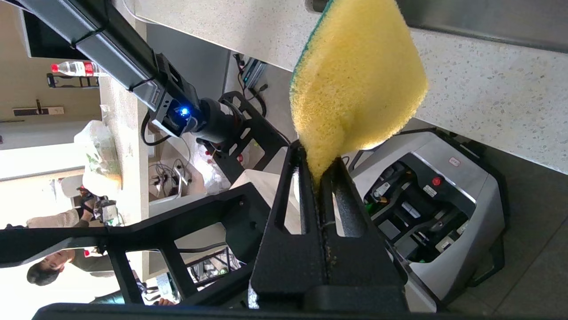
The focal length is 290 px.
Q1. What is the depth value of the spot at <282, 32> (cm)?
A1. 49.9 centimetres

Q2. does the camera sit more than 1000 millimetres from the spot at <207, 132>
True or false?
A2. false

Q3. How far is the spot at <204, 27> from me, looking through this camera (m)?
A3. 0.674 metres

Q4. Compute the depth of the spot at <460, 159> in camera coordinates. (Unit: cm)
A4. 87.5 centimetres

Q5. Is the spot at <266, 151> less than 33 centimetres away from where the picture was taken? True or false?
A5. false

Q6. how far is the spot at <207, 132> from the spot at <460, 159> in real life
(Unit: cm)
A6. 76.0 centimetres

